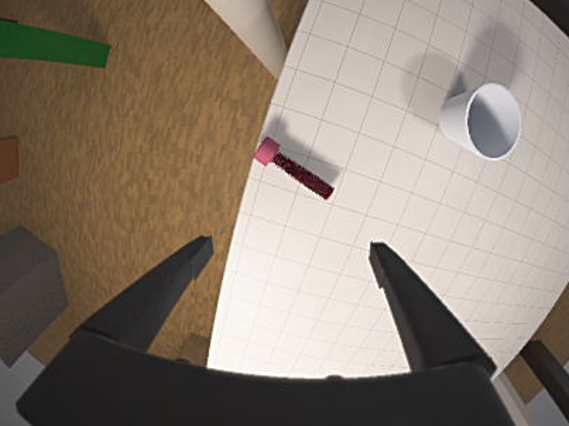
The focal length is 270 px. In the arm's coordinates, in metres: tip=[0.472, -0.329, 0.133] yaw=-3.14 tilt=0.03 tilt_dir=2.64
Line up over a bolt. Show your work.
Bolt: pixel (291, 168)
Where the gripper would land: (299, 173)
Gap right in the picture ≈ -0.009 m
Gap up in the picture ≈ 0.005 m
Picture right, in the arm's axes = (cos(yaw), sin(yaw)) = (cos(-3.14), sin(-3.14)) = (-1.000, -0.002)
Picture up, in the arm's axes = (-sin(yaw), cos(yaw)) = (0.002, -1.000)
Move = gap right · picture right + gap up · picture up = -0.009 · (-1.000, -0.002) + 0.005 · (0.002, -1.000) = (0.009, -0.005) m
Goal = tip + move = (0.472, -0.329) + (0.009, -0.005) = (0.481, -0.334) m
Length of the move = √(0.009² + (-0.005)²) = 0.010 m
Lined up before the move (within 0.02 m)? 0.010 < 0.02, so yes
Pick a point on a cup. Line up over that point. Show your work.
Cup: pixel (483, 120)
Where the gripper would land: (299, 173)
Gap right in the picture ≈ 0.238 m
Gap up in the picture ≈ 0.078 m
Picture right, in the arm's axes = (cos(yaw), sin(yaw)) = (cos(-3.14), sin(-3.14)) = (-1.000, -0.002)
Picture up, in the arm's axes = (-sin(yaw), cos(yaw)) = (0.002, -1.000)
Move = gap right · picture right + gap up · picture up = 0.238 · (-1.000, -0.002) + 0.078 · (0.002, -1.000) = (-0.238, -0.078) m
Goal = tip + move = (0.472, -0.329) + (-0.238, -0.078) = (0.234, -0.407) m
Length of the move = √((-0.238)² + (-0.078)²) = 0.250 m
Lined up before the move (within 0.02 m)? 0.250 ≥ 0.02, so no
